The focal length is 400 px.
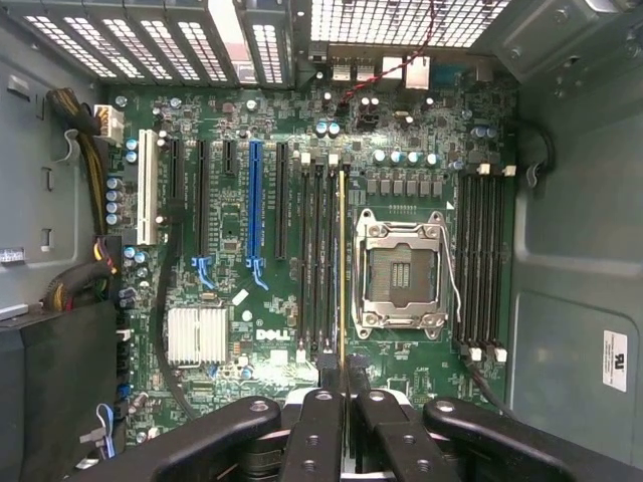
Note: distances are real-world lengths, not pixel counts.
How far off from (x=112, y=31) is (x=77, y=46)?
37 mm

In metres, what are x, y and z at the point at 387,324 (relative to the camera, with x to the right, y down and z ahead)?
(0.053, 0.062, 0.313)

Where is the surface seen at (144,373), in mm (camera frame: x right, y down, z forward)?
(-140, 101, 313)

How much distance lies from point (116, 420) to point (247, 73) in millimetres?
279

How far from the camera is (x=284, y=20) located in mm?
209

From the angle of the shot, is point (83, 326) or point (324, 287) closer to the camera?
point (83, 326)

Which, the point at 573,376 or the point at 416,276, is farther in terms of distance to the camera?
the point at 416,276

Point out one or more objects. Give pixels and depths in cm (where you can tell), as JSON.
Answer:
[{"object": "ram", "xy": [342, 260]}, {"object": "processor socket", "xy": [402, 274], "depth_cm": 31.5}]

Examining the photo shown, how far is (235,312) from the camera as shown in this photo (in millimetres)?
314

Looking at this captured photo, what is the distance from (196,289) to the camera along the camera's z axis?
0.312 m

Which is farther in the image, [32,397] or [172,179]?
[172,179]

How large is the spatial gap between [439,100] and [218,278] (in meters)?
0.226

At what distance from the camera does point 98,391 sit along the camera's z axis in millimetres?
263

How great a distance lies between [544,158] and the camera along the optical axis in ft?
0.944

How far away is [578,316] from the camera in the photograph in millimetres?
246

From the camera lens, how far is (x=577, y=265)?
0.249 m

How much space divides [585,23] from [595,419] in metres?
0.217

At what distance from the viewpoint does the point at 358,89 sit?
311 mm
